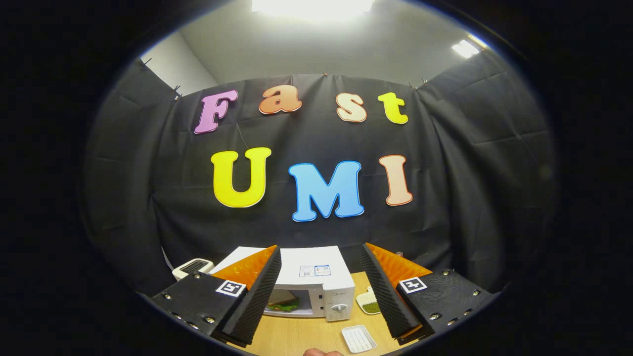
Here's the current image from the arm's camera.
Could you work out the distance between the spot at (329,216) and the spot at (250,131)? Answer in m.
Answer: 0.619 meters
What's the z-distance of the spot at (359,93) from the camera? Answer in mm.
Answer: 819 millimeters
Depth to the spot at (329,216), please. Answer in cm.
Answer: 74.4 centimeters
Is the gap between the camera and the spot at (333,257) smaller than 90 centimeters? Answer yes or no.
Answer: yes
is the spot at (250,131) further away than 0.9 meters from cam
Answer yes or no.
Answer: no
